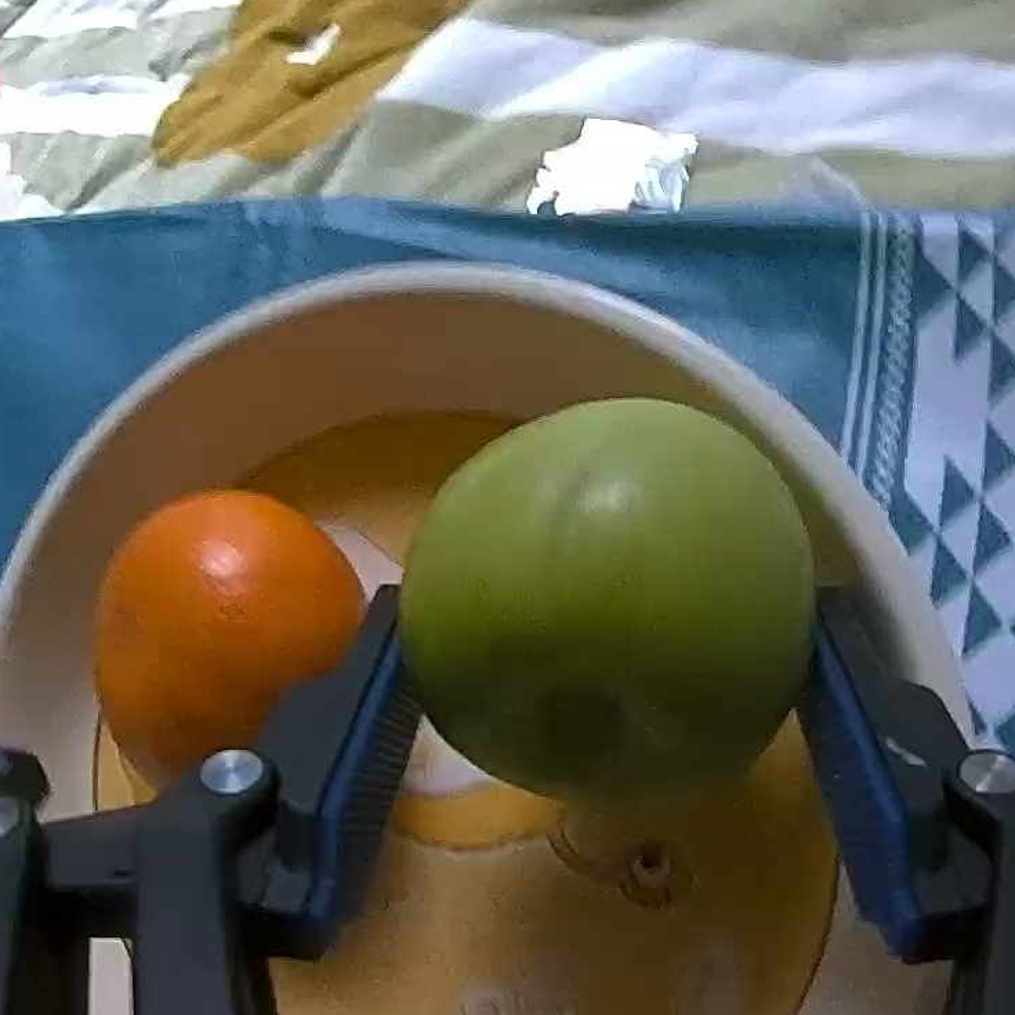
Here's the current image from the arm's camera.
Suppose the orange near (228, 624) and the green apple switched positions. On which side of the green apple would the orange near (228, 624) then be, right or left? right
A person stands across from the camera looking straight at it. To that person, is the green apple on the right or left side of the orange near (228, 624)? left
